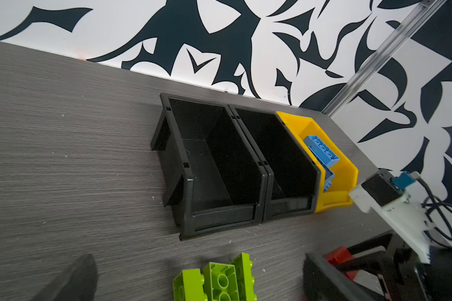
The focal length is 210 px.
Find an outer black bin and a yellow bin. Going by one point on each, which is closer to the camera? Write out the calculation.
Outer black bin: pixel (216, 175), depth ≈ 35.6 cm
Yellow bin: pixel (303, 126), depth ≈ 47.8 cm
Comparison: 35.6 < 47.8
Closer to the camera: outer black bin
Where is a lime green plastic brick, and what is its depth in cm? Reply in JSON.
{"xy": [243, 264], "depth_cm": 23.7}
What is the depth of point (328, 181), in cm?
38.8
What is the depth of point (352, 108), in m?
0.844
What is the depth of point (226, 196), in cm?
33.6
